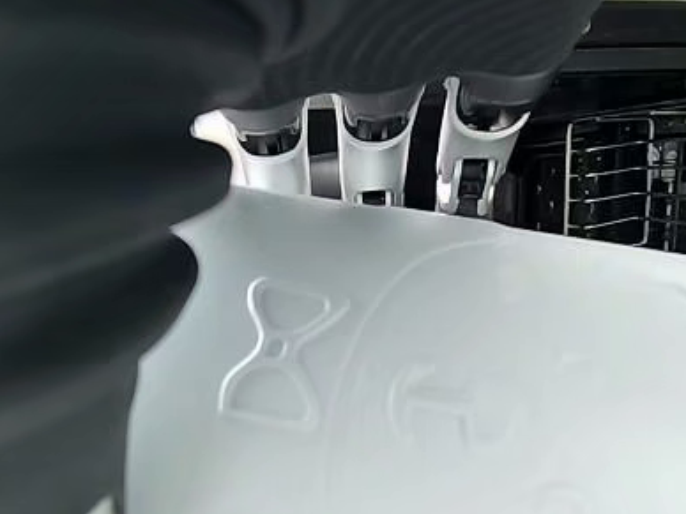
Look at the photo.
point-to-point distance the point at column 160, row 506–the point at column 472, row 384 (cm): 5.2
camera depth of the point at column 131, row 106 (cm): 5.4
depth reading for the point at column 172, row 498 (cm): 8.2
